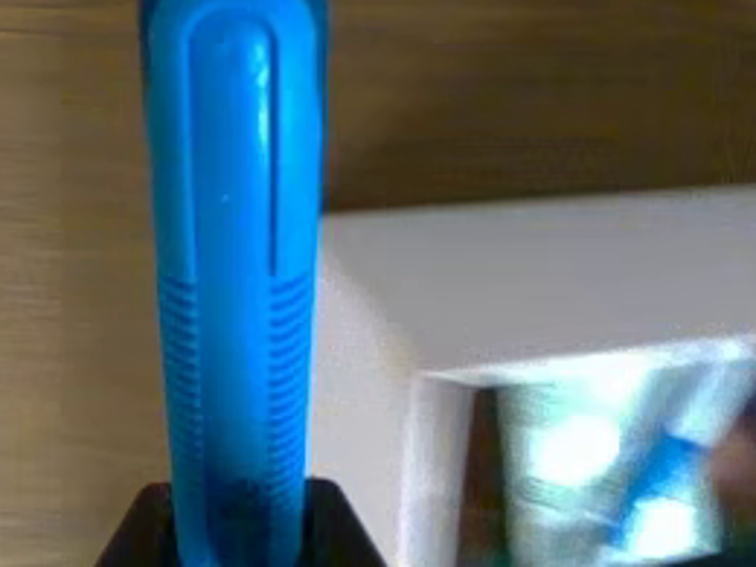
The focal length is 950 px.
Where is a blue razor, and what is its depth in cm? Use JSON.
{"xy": [231, 4], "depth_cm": 5.4}
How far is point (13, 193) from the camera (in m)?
0.222
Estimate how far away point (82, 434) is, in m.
0.241
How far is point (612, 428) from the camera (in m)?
0.230
